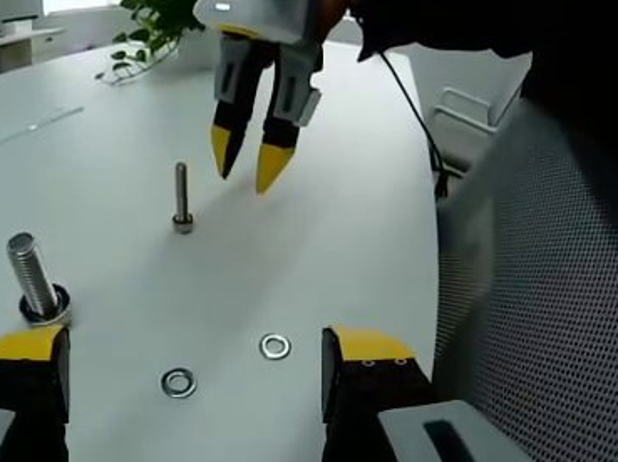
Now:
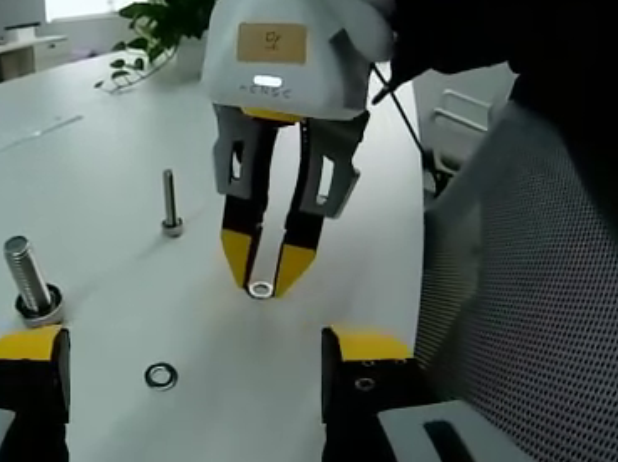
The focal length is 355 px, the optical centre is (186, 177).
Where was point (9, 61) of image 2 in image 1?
[5, 53]
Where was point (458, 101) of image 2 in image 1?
[457, 99]
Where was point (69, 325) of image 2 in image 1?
[74, 327]
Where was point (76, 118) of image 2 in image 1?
[77, 109]
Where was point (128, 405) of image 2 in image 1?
[142, 414]
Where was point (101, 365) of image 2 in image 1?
[112, 371]
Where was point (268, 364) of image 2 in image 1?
[287, 367]
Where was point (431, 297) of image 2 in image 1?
[443, 296]
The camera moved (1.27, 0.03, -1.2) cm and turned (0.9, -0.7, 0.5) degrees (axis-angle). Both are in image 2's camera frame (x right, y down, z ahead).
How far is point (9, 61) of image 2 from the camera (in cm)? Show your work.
In image 1: (5, 53)
Lens distortion: too large to triangulate
Estimated depth ~ 304.2 cm
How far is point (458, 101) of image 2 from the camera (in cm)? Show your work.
In image 1: (457, 99)
Lens distortion: too large to triangulate
Estimated depth ~ 141.5 cm
